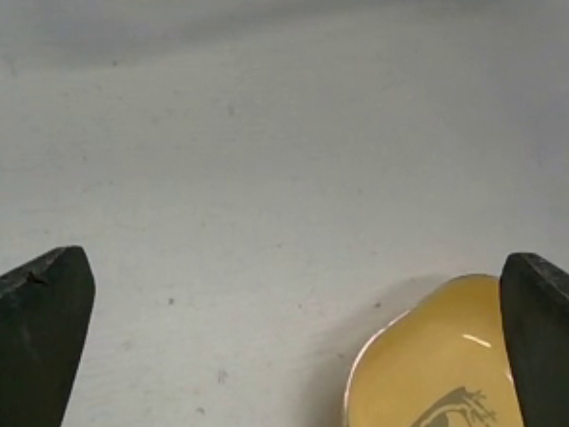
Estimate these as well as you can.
What's the depth to the spot at (x=269, y=113) in meters? Leave out the unit.
0.44
Of the two, the spot at (x=117, y=382) and the spot at (x=215, y=48), which one is farther back?
spot at (x=215, y=48)
Which is more close to camera, the spot at (x=529, y=408) or the spot at (x=364, y=171)?
spot at (x=529, y=408)
How far does the camera sit from the spot at (x=410, y=403) in meters? Leave out the unit.
0.40
Range to the spot at (x=334, y=142) in meters? Leave out the unit.
0.45
How far from the spot at (x=334, y=142) is the spot at (x=215, y=48) in meters? Leave out the unit.
0.09
